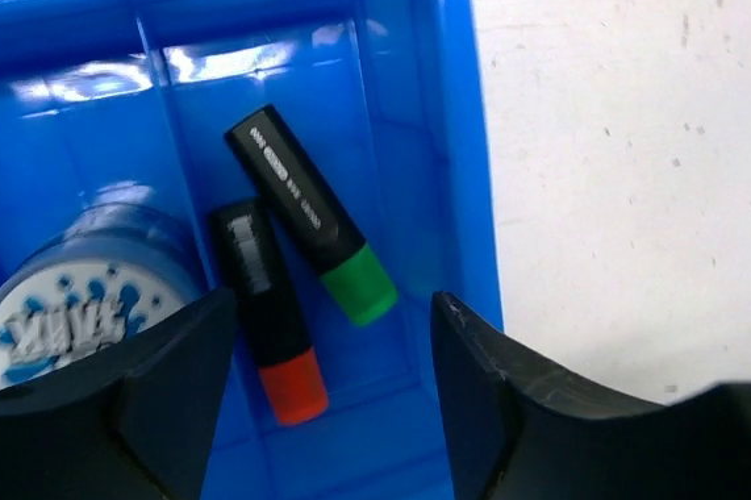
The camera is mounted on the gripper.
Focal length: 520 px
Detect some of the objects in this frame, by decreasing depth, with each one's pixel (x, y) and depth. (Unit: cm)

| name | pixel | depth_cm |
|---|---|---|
| black marker | [318, 224] | 21.5 |
| black marker | [250, 259] | 21.1 |

